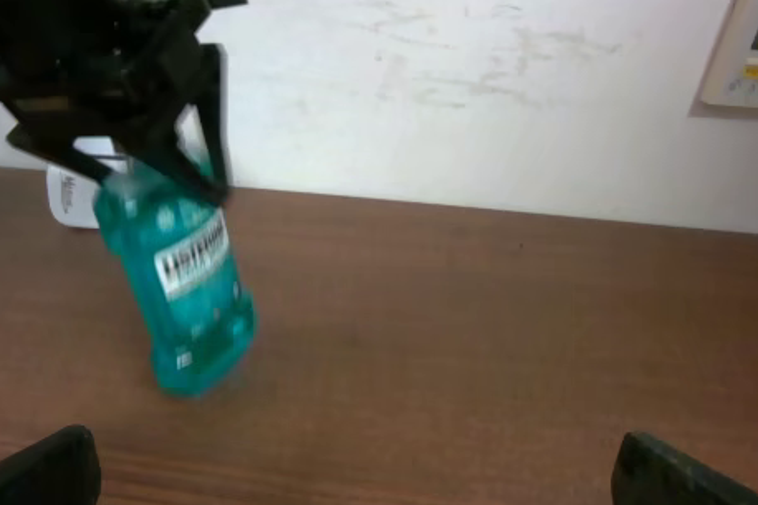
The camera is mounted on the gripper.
[request] Would the blue mouthwash bottle at (163, 229) remain out ahead of the end effector after it moves 8 centimetres forward? Yes or no?
[reply] Yes.
[request] Left/right offset of the blue mouthwash bottle at (163, 229) with respect to the end effector? Reply in plain English.
[reply] 9.6 centimetres to the left to line up with the blue mouthwash bottle at (163, 229).
